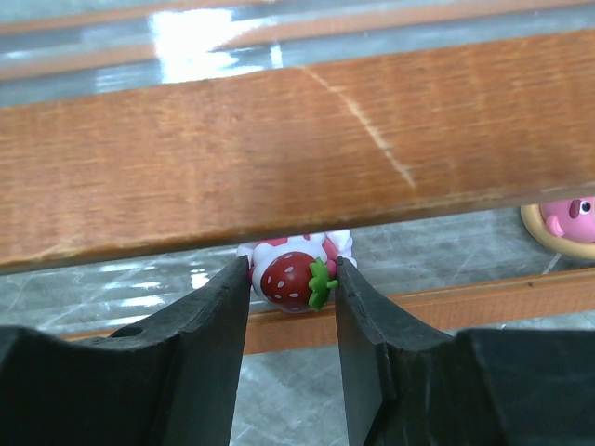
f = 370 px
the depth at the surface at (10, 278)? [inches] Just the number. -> 7.9
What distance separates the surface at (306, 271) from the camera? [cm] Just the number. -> 12.5
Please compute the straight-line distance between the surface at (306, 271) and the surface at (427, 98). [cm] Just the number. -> 8.8
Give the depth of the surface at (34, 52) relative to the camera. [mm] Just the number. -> 215
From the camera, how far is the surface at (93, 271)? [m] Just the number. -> 0.200
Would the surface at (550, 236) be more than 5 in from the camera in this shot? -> yes
